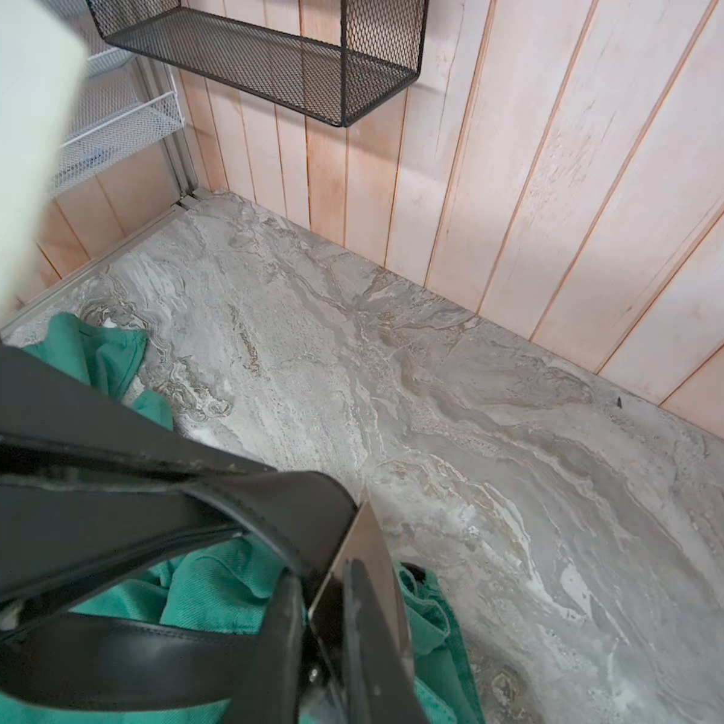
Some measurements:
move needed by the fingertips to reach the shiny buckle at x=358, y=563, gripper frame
7mm to the right, 9mm up, 1mm back.
